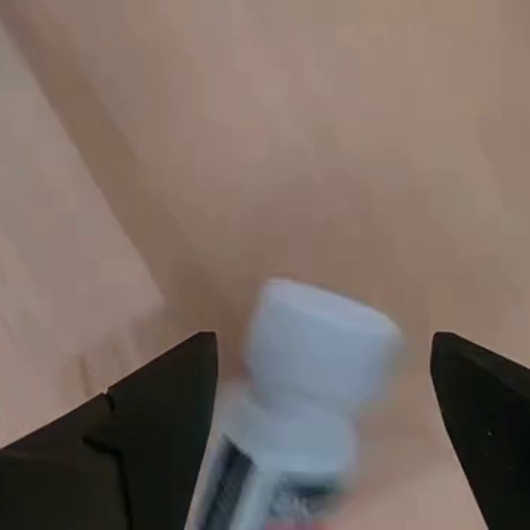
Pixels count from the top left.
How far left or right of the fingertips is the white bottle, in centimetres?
0.1cm left
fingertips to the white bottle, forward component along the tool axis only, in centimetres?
1.0cm
